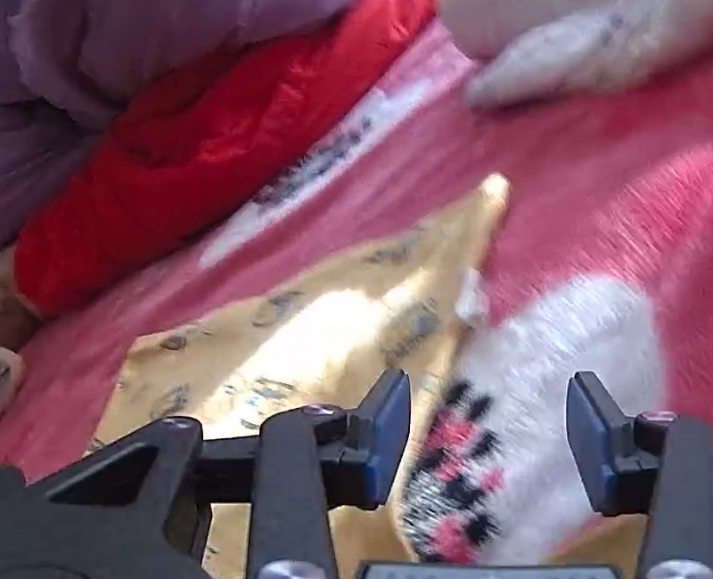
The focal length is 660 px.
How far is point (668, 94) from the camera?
293 mm

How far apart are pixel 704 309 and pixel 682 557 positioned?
0.481 ft

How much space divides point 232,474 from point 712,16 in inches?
12.05

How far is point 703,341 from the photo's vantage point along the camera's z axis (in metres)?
0.178

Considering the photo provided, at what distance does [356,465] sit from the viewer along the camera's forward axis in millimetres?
100

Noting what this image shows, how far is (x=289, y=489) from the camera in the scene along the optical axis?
7.9cm

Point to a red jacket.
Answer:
[246, 127]

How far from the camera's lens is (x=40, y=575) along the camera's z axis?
5.6cm

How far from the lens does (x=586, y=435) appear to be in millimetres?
110

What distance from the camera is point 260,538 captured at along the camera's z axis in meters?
0.070

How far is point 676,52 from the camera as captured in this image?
288 mm

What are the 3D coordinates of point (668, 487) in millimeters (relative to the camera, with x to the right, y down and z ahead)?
(37, 25, 73)

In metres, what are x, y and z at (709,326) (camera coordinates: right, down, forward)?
(0.105, 0.013, 0.180)
